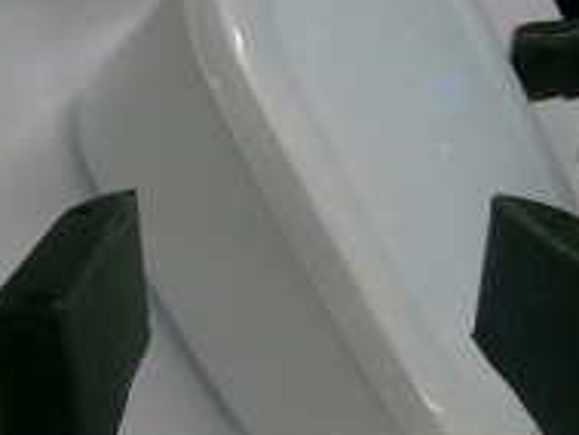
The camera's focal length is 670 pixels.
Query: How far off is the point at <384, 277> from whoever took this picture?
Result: 13.4 cm.
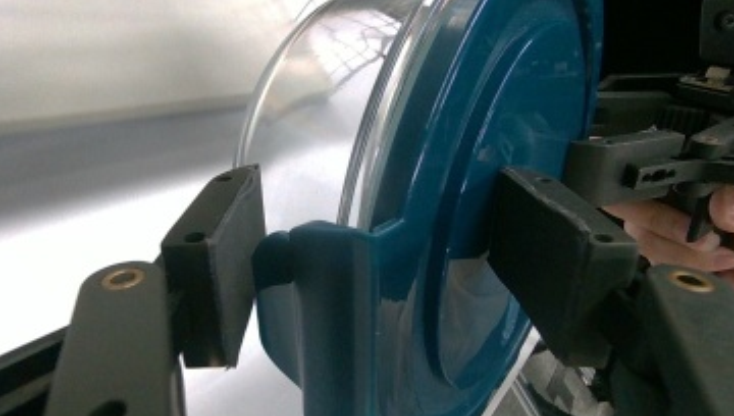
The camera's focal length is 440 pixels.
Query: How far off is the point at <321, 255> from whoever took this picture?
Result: 8.3 cm.
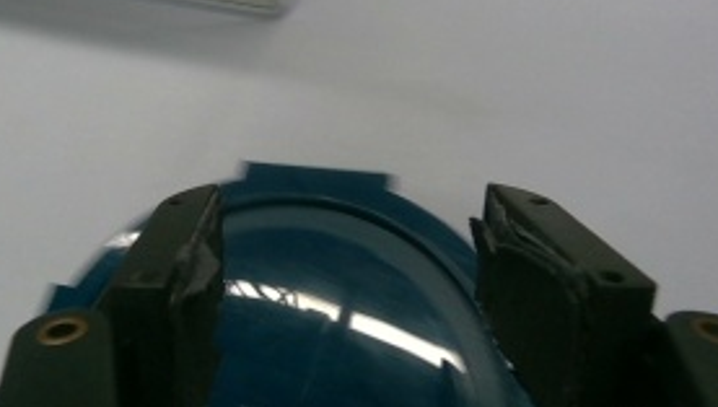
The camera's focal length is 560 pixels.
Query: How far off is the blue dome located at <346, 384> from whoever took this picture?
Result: 20.8 cm.
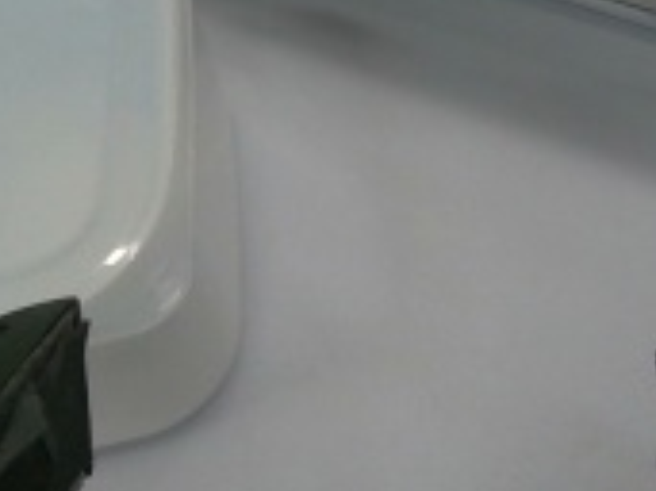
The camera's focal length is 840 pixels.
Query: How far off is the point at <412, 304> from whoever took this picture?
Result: 19.9 cm.
